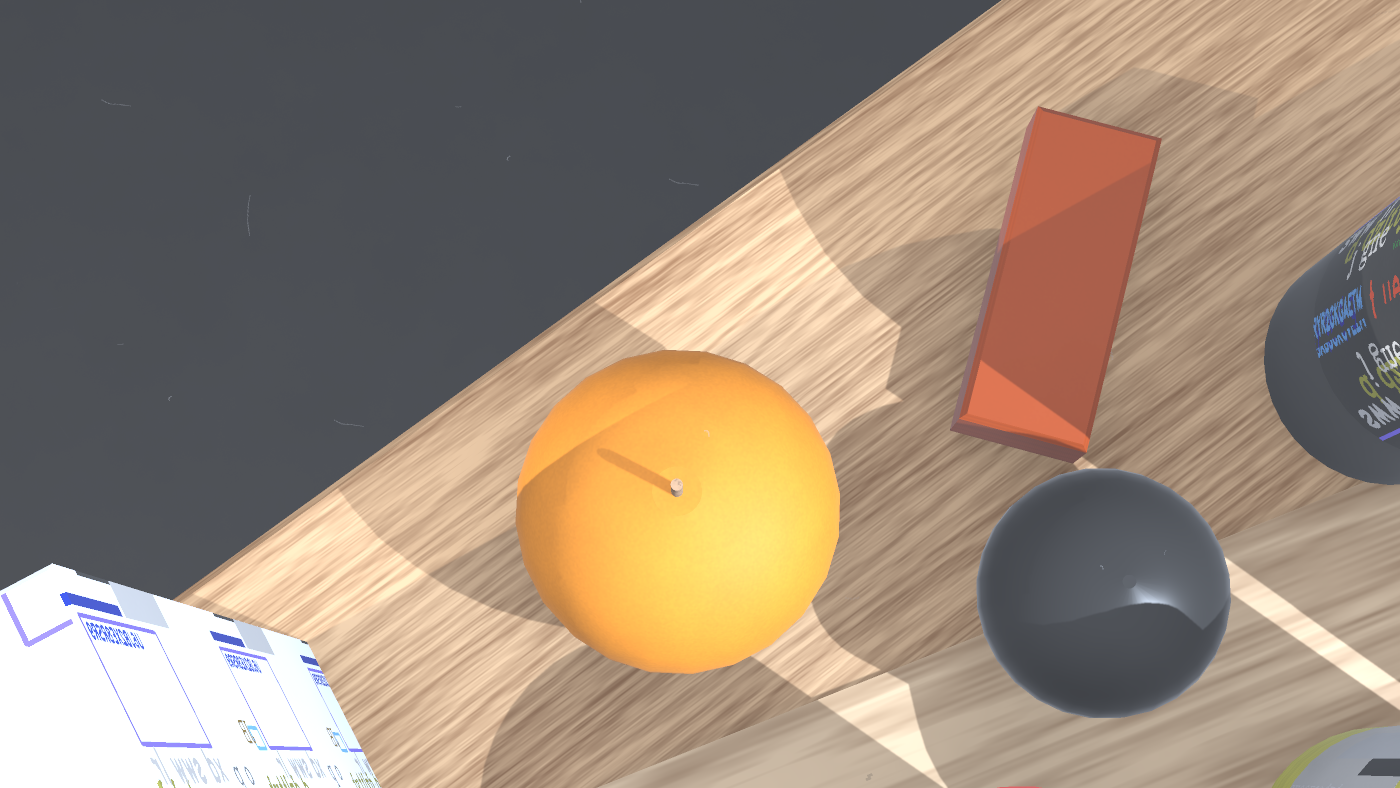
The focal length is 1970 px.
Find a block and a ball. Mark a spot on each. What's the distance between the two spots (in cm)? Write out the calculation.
Block: at (1056, 285), depth: about 47.3 cm
Ball: at (1103, 593), depth: about 42.2 cm
Offset in the image plane: about 6.9 cm
Depth offset = 47.3 - 42.2 = 5.1 cm
Distance = sqrt(offset in the image plane^2 + depth offset^2) = sqrt(6.9^2 + 5.1^2) = 8.6 cm
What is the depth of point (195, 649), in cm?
34.8
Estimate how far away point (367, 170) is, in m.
1.297
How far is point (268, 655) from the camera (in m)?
0.415
